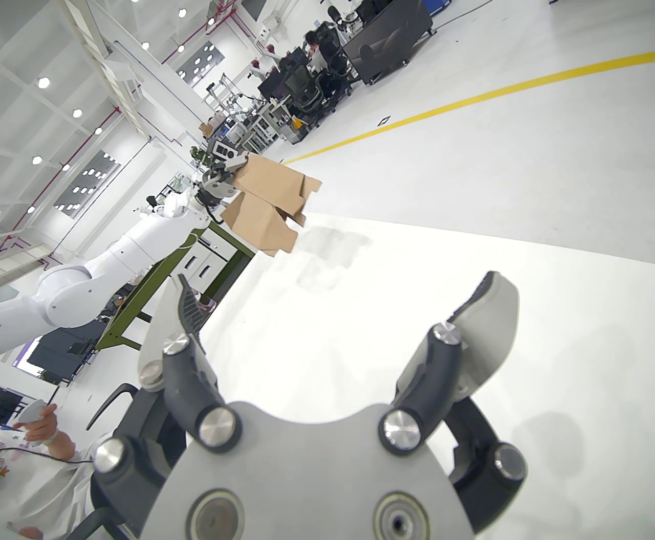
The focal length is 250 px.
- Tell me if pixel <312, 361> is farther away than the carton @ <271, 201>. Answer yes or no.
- no
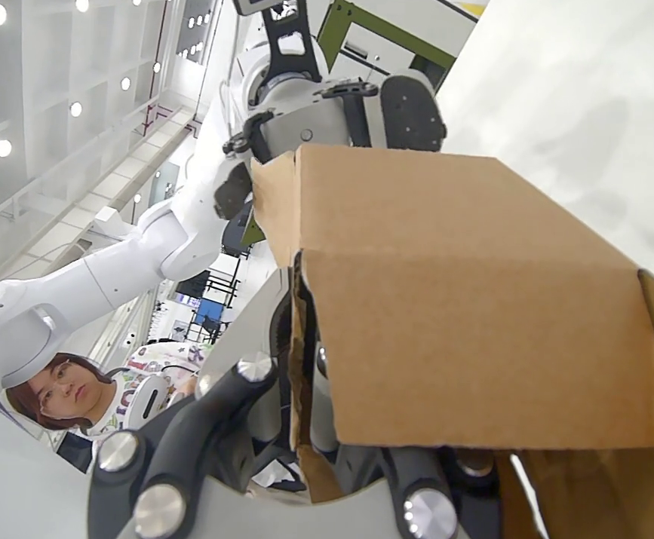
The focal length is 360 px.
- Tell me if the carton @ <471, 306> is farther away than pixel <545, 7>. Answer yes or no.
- no
